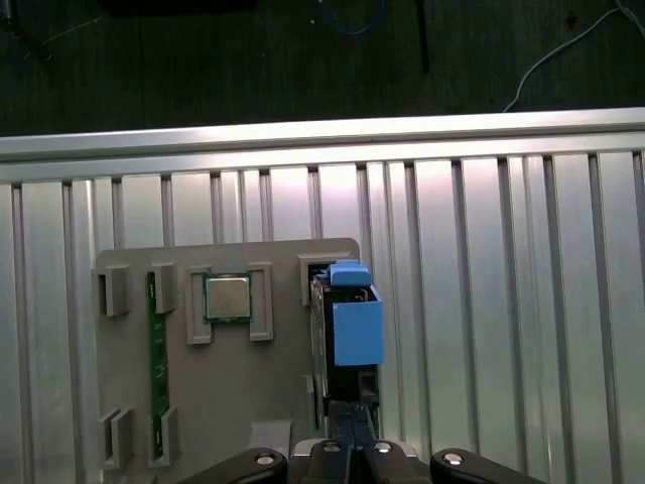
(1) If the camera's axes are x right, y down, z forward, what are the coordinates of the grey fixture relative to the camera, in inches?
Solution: (-2.2, 4.8, 12.2)
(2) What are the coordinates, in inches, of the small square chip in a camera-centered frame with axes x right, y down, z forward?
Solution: (-2.8, 1.5, 11.7)
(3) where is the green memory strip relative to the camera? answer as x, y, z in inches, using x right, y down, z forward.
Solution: (-4.8, 2.9, 11.4)
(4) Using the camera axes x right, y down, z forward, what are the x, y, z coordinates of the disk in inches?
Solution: (0.5, 1.2, 6.4)
